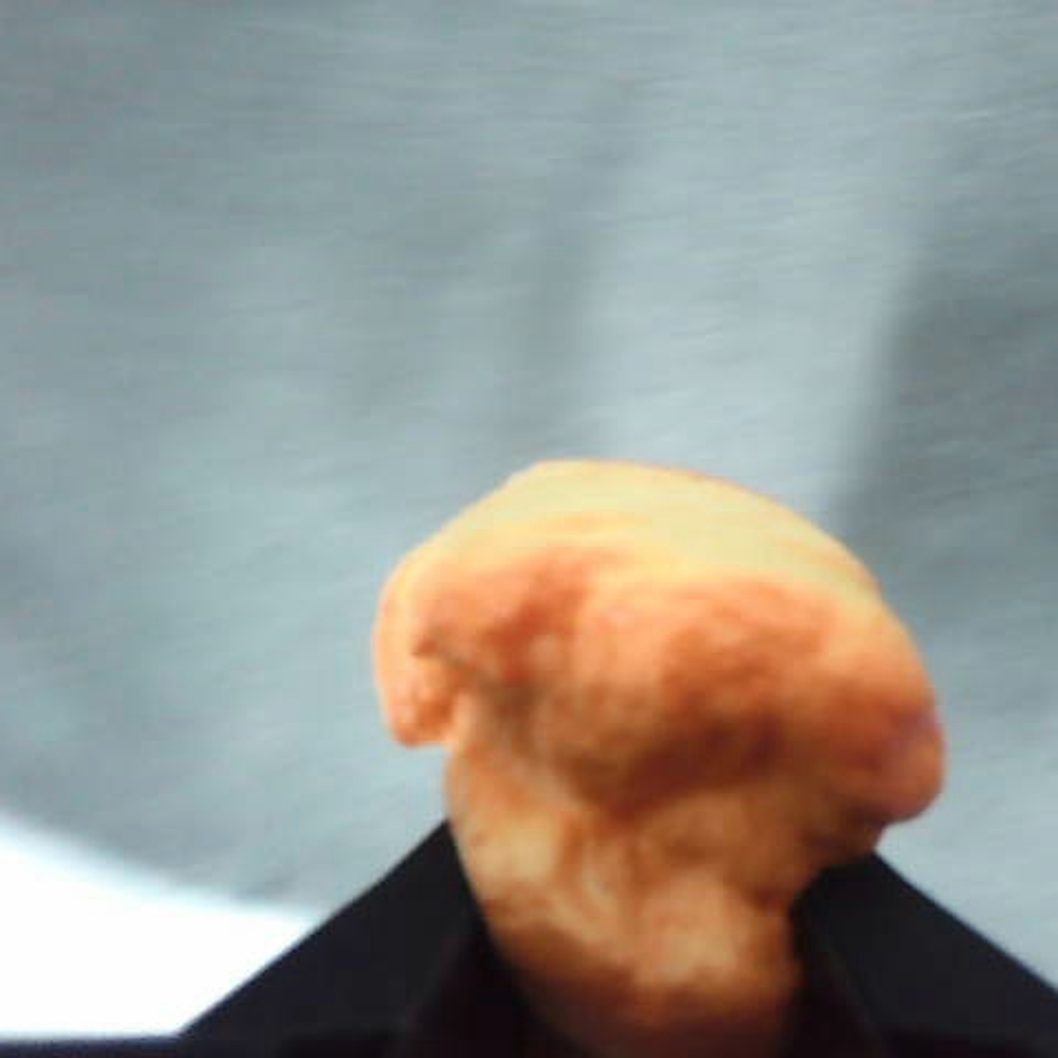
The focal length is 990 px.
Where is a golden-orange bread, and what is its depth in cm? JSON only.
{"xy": [651, 752], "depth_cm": 7.4}
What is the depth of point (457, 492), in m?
0.246
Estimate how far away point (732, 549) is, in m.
0.084
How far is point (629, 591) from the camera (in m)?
0.077
